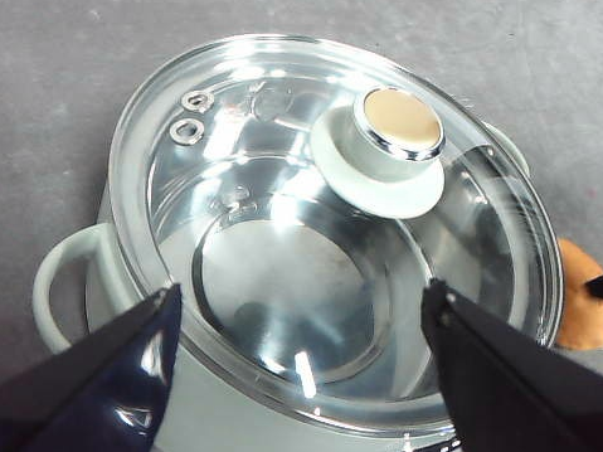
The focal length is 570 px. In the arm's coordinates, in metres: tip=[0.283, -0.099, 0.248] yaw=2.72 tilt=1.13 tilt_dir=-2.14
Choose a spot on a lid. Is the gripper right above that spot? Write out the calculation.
Lid: at (304, 285)
Where the gripper would land: below the picture
Error right in the picture ≈ 0.063 m
Error up in the picture ≈ 0.148 m
Picture right, in the arm's axes = (cos(yaw), sin(yaw)) = (cos(2.72), sin(2.72)) = (-0.912, 0.409)
Picture up, in the arm's axes = (-sin(yaw), cos(yaw)) = (-0.409, -0.912)
Move = error right · picture right + error up · picture up = 0.063 · (-0.912, 0.409) + 0.148 · (-0.409, -0.912) = (-0.118, -0.109) m
New position = tip + move = (0.283, -0.099) + (-0.118, -0.109) = (0.165, -0.208) m
Length of the move = √((-0.118)² + (-0.109)²) = 0.161 m
Lined up (within 0.02 m)? 0.161 ≥ 0.02, so no
